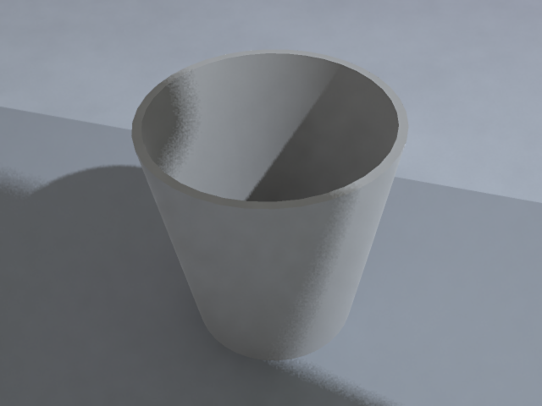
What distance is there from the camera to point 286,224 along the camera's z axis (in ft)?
0.61

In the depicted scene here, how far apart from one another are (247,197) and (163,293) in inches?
2.07

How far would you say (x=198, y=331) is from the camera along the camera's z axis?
0.26 meters

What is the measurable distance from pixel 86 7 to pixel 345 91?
0.980 feet

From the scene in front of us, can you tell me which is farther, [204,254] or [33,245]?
[33,245]

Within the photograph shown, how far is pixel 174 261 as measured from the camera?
0.946 ft

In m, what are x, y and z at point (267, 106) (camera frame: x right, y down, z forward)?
(-0.001, -0.037, 0.255)

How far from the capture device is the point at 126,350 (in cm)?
25.4

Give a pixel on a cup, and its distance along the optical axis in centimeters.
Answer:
[271, 153], 26.6 centimeters

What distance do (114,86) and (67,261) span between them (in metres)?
0.14

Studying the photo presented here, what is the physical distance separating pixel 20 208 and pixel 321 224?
0.597 ft

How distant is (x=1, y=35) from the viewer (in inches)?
17.56

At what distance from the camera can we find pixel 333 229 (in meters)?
0.20

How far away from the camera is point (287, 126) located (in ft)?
0.85

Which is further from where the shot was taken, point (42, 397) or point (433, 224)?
point (433, 224)

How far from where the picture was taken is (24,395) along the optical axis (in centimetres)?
24.1

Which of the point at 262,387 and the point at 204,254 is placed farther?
the point at 262,387

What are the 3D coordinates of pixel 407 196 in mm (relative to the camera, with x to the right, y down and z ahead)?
(64, -3, 316)
